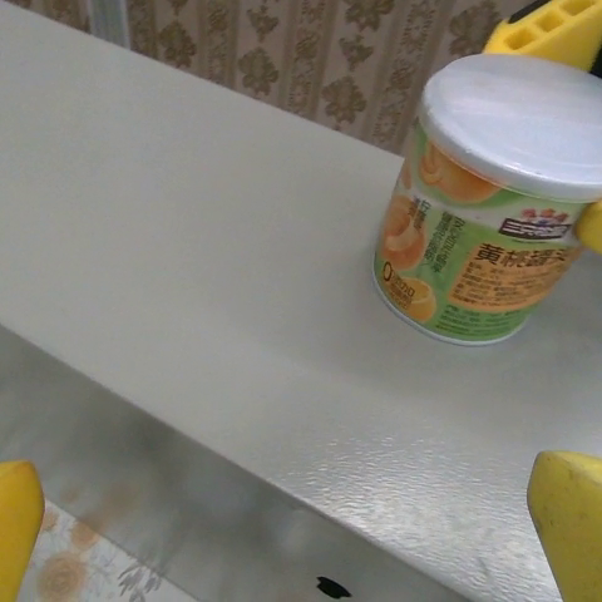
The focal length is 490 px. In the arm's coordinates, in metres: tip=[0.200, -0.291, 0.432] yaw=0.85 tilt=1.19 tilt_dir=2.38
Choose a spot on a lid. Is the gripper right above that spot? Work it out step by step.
Lid: pixel (539, 126)
Going straight down, the gripper lands at: (259, 569)
Error right in the image: about 0.081 m
Error up in the image: about 0.107 m
Image right, in the arm's axes = (cos(yaw), sin(yaw)) = (cos(0.85), sin(0.85)) = (0.660, 0.751)
Image up, in the arm's axes = (-sin(yaw), cos(yaw)) = (-0.751, 0.660)
Move = error right * image right + error up * image up = 0.081 * (0.660, 0.751) + 0.107 * (-0.751, 0.660) = (-0.027, 0.131) m
New position = tip + move = (0.200, -0.291) + (-0.027, 0.131) = (0.173, -0.160) m
Length of the move = sqrt((-0.027)^2 + 0.131^2) = 0.134 m
Lined up (within 0.02 m)? 0.134 >= 0.02, so no
